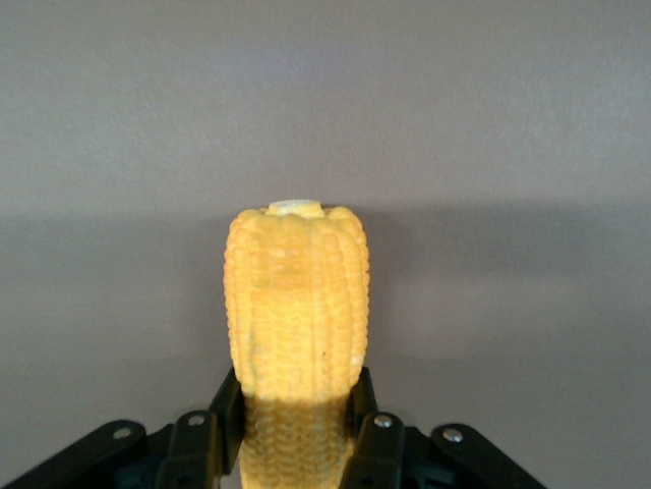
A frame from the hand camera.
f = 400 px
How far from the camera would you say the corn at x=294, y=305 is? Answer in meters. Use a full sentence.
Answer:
The corn at x=294, y=305 lies at roughly 0.121 meters from the camera.
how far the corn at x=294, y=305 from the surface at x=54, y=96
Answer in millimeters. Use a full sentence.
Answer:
From the corn at x=294, y=305 to the surface at x=54, y=96 it is 133 millimeters.
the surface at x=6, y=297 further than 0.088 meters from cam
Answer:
yes
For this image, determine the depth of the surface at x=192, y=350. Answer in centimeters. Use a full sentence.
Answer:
From the lens, the surface at x=192, y=350 is about 17.5 centimeters away.
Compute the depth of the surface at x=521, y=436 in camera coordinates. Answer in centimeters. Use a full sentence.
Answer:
From where the picture was taken, the surface at x=521, y=436 is about 17.9 centimeters away.
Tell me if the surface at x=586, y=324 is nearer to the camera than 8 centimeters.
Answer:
no
